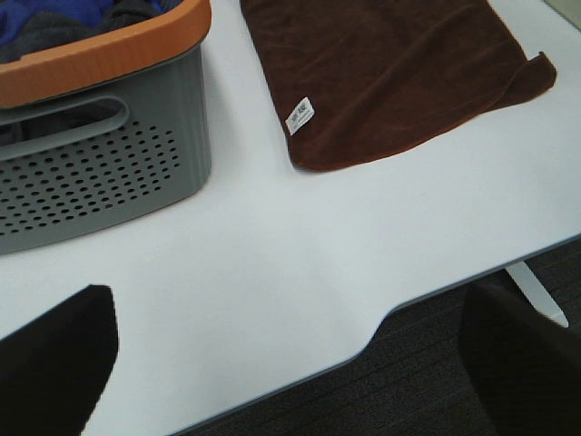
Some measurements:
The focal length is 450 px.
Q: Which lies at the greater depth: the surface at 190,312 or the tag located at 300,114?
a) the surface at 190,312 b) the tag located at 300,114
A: b
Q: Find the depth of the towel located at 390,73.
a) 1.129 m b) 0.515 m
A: b
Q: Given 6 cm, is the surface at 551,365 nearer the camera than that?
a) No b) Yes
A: a
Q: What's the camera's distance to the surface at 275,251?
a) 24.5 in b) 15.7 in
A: b
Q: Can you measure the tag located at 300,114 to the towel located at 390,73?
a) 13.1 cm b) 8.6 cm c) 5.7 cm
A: a
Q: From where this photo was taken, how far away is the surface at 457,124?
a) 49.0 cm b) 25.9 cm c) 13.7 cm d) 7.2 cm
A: a
